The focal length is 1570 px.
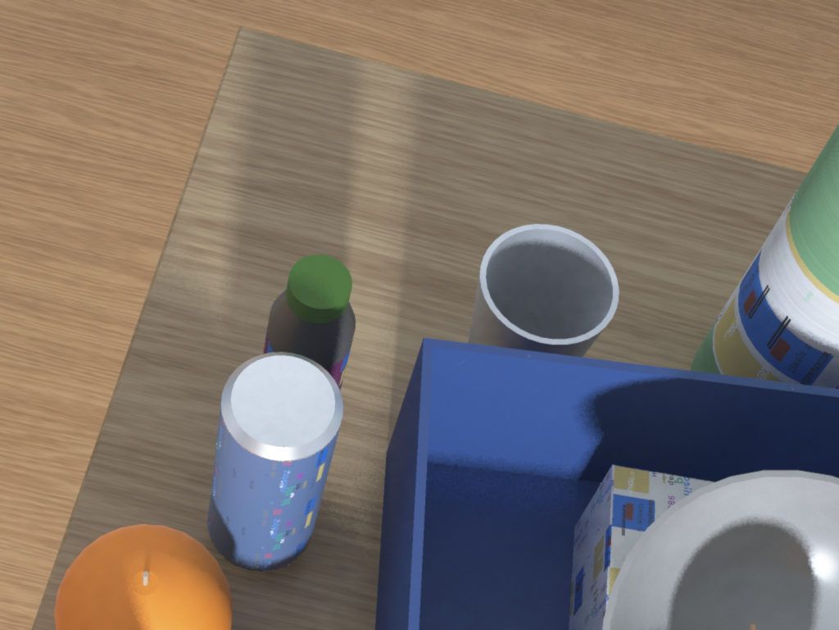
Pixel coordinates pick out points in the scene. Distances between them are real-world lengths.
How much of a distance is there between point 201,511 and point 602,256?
23.8 centimetres

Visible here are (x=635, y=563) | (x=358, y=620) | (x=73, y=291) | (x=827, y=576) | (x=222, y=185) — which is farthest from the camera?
(x=73, y=291)

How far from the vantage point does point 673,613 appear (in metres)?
0.697

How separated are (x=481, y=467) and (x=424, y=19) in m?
1.296

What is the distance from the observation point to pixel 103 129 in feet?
6.105

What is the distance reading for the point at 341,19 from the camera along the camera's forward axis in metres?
2.009

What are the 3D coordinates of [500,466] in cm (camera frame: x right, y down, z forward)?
(4.2, 7.9, 82.0)

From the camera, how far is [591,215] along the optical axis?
92.5cm

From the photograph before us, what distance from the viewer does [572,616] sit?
2.564 ft

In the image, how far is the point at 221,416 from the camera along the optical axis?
2.217ft

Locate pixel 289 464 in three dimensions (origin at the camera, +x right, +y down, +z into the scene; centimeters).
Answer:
(-5.6, 6.4, 67.2)

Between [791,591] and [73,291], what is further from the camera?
[73,291]

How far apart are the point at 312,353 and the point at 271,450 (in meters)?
0.093

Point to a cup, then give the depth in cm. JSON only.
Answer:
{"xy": [543, 292], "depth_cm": 82.5}

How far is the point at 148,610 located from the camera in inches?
26.90

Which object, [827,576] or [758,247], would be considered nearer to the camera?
[827,576]

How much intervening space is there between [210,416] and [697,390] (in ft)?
0.827

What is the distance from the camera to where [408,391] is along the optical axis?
2.480 feet
